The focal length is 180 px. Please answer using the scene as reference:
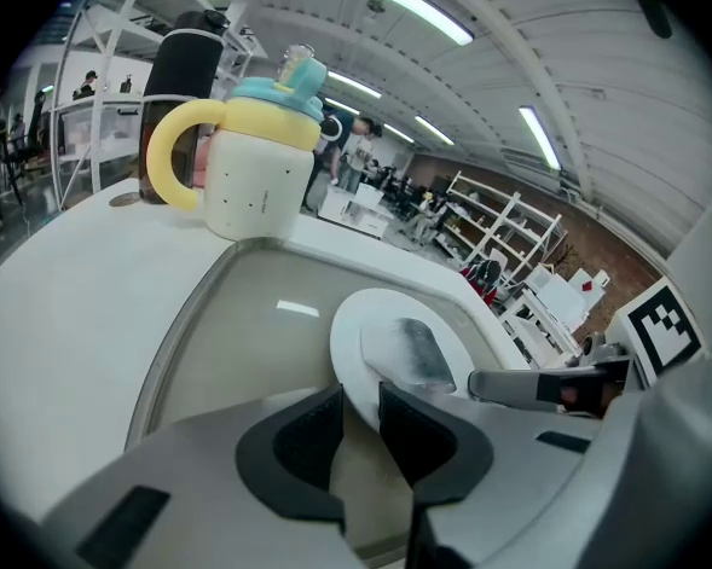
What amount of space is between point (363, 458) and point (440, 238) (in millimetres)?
4803

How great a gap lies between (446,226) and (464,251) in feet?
2.590

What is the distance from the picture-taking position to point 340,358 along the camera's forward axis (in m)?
0.121

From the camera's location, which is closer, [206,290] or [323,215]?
[206,290]

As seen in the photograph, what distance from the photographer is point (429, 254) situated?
3467mm

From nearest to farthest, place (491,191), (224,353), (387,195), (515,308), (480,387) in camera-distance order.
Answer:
1. (224,353)
2. (480,387)
3. (515,308)
4. (491,191)
5. (387,195)

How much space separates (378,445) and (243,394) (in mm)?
88

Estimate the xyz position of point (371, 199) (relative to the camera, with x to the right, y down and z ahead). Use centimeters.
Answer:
(21.2, -118.1, 242.4)

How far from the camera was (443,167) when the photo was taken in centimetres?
448.6

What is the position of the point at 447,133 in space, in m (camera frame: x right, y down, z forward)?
(2.361, -4.010, 3.724)

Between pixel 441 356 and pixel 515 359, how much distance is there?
25.2 cm

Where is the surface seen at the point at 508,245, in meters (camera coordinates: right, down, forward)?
(2.790, -0.737, 2.744)

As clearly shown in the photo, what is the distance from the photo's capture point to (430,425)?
2.45 inches

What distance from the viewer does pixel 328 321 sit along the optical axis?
15.4cm

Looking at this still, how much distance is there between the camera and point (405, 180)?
4.912 m

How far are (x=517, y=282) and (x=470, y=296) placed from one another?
3.231m

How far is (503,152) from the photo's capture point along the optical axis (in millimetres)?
2700

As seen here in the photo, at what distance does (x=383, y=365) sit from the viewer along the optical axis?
126mm

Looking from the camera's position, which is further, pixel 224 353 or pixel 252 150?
pixel 252 150

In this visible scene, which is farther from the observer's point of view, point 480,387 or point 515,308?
point 515,308

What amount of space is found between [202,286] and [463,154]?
6.141 meters

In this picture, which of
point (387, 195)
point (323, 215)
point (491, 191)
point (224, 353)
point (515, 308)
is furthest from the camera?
point (387, 195)

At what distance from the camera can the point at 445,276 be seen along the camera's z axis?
0.392 metres
